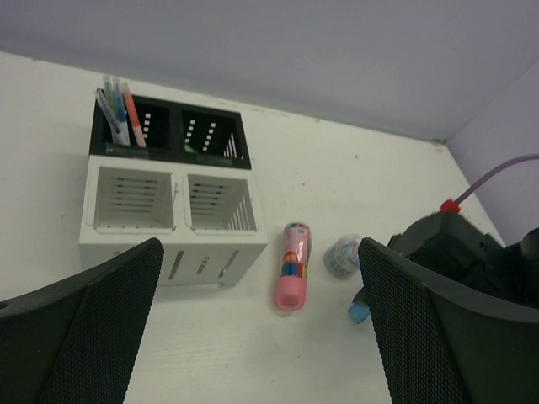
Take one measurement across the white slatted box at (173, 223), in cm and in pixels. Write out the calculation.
Actual span ~ 18.4 cm
Opposite edges: (82, 215), (265, 233)
Apparent span = sqrt((265 - 82)**2 + (233 - 215)**2) = 184 px
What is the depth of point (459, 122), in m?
0.94
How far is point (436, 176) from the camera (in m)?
0.84
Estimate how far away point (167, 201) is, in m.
0.38
